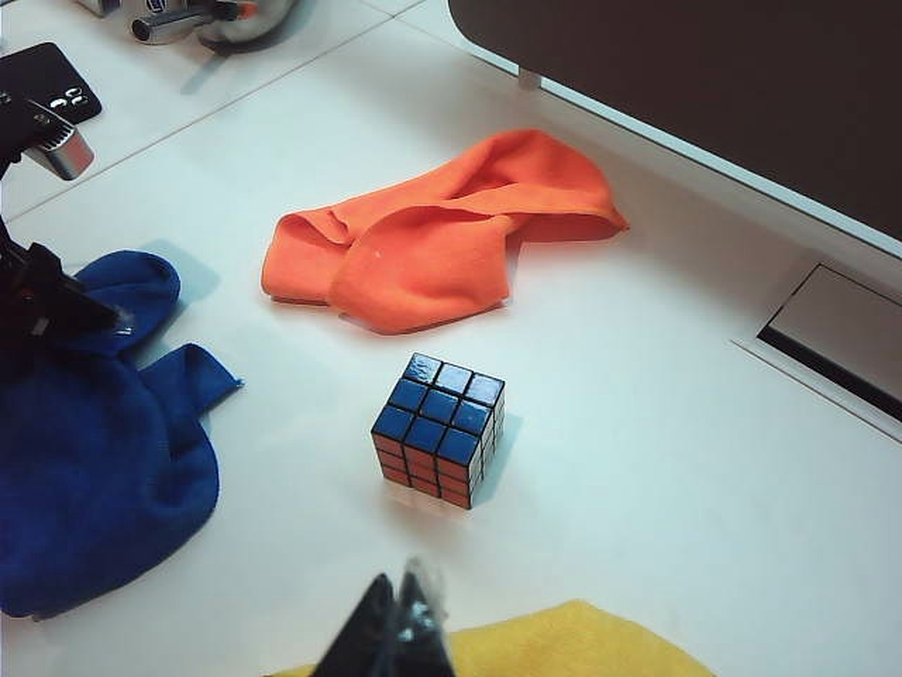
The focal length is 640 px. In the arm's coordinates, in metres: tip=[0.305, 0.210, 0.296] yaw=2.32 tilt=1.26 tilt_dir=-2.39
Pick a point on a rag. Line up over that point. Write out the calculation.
Rag: at (90, 453)
Spot straight below the gripper: below the picture
Error right in the picture ≈ -0.220 m
Error up in the picture ≈ 0.160 m
Picture right, in the arm's axes = (cos(yaw), sin(yaw)) = (cos(2.32), sin(2.32)) = (-0.681, 0.732)
Picture up, in the arm's axes = (-sin(yaw), cos(yaw)) = (-0.732, -0.681)
Move = error right * picture right + error up * picture up = -0.220 * (-0.681, 0.732) + 0.160 * (-0.732, -0.681) = (0.033, -0.270) m
Target = tip + move = (0.305, 0.210) + (0.033, -0.270) = (0.338, -0.060) m
Length of the move = sqrt(0.033^2 + (-0.270)^2) = 0.272 m
Already lined up (within 0.02 m)? 0.272 >= 0.02, so no
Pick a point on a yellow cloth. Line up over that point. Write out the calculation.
Yellow cloth: at (565, 643)
Spot straight below the gripper: below the picture
Error right in the picture ≈ 0.052 m
Error up in the picture ≈ 0.053 m
Picture right, in the arm's axes = (cos(yaw), sin(yaw)) = (cos(2.32), sin(2.32)) = (-0.681, 0.732)
Picture up, in the arm's axes = (-sin(yaw), cos(yaw)) = (-0.732, -0.681)
Move = error right * picture right + error up * picture up = 0.052 * (-0.681, 0.732) + 0.053 * (-0.732, -0.681) = (-0.074, 0.002) m
Target = tip + move = (0.305, 0.210) + (-0.074, 0.002) = (0.231, 0.212) m
Length of the move = sqrt((-0.074)^2 + 0.002^2) = 0.074 m
Already lined up (within 0.02 m)? 0.074 >= 0.02, so no
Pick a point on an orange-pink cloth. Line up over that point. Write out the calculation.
Orange-pink cloth: at (437, 233)
Spot straight below the gripper: below the picture
Error right in the picture ≈ -0.019 m
Error up in the picture ≈ 0.333 m
Picture right, in the arm's axes = (cos(yaw), sin(yaw)) = (cos(2.32), sin(2.32)) = (-0.681, 0.732)
Picture up, in the arm's axes = (-sin(yaw), cos(yaw)) = (-0.732, -0.681)
Move = error right * picture right + error up * picture up = -0.019 * (-0.681, 0.732) + 0.333 * (-0.732, -0.681) = (-0.231, -0.241) m
Target = tip + move = (0.305, 0.210) + (-0.231, -0.241) = (0.074, -0.031) m
Length of the move = sqrt((-0.231)^2 + (-0.241)^2) = 0.334 m
Already lined up (within 0.02 m)? 0.334 >= 0.02, so no
